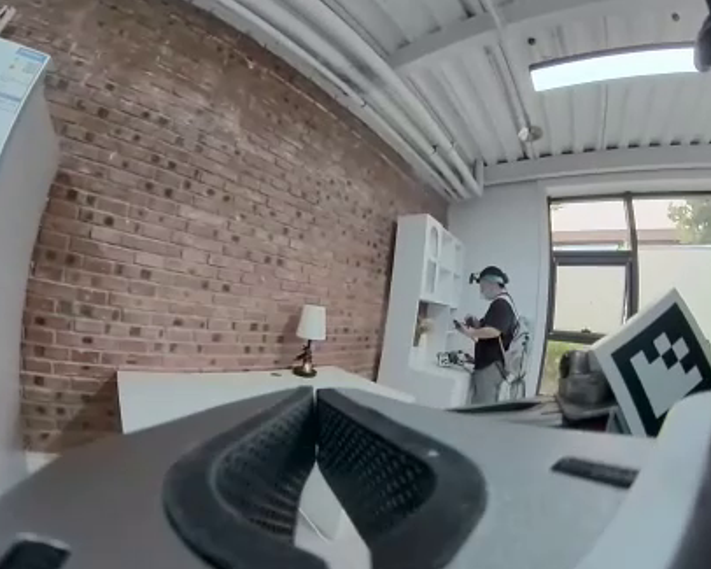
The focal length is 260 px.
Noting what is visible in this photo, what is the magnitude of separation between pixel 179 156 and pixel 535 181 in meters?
3.42

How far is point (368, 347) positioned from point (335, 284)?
655 mm

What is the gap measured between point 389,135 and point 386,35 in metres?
0.77

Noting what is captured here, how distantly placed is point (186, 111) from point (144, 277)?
0.75 meters

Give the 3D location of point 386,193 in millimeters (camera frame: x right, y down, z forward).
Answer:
(266, -756, 2124)

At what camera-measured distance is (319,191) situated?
153.6 centimetres

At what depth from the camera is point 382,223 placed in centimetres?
210.1

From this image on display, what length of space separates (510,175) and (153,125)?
335.7 centimetres

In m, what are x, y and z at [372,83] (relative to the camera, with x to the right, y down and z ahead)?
(0.144, -1.297, 1.441)

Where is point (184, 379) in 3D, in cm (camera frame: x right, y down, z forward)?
(-68.7, 40.5, 92.2)

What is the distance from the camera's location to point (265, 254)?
127.6cm

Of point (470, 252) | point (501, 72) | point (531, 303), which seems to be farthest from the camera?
point (470, 252)

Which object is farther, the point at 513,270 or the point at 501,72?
the point at 513,270

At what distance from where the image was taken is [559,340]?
8.833 feet

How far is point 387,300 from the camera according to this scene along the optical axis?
2231 mm

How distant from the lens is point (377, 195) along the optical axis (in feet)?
6.62

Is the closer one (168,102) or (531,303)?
(168,102)

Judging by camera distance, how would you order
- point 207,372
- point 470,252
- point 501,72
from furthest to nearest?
1. point 470,252
2. point 501,72
3. point 207,372

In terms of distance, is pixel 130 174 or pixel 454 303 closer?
pixel 130 174

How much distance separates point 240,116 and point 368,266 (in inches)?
51.97

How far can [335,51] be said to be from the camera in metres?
1.16

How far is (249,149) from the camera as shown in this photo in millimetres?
1141

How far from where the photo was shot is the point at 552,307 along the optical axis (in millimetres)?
2745
